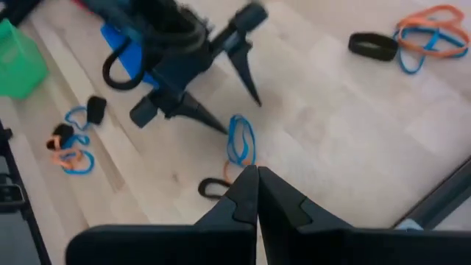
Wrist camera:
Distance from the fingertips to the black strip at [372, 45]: 27.6 centimetres.
